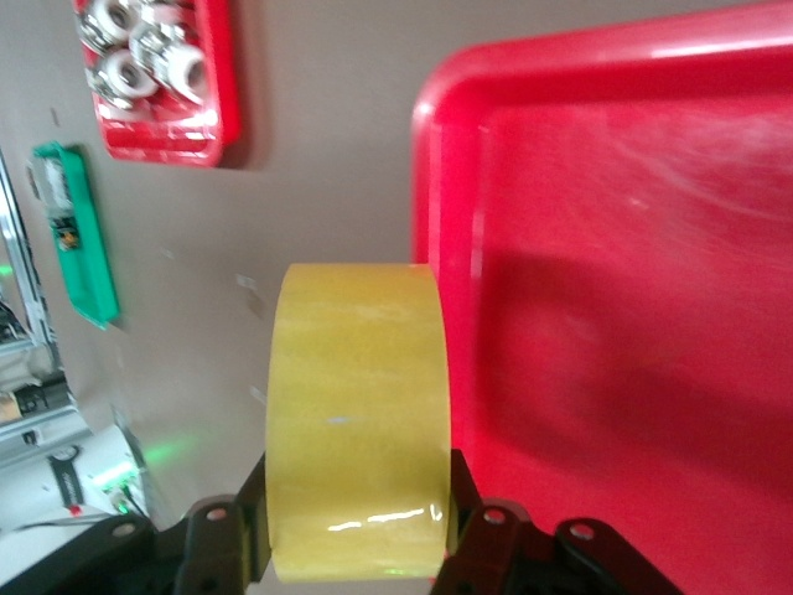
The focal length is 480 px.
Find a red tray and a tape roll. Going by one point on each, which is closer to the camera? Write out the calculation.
Red tray: at (604, 172), depth ~ 20.8 cm
Tape roll: at (359, 377), depth ~ 13.7 cm
Compare the depths: 13.7 < 20.8
Closer to the camera: tape roll
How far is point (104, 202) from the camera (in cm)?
77.4
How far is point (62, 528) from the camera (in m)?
1.016
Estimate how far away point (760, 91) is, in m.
0.162
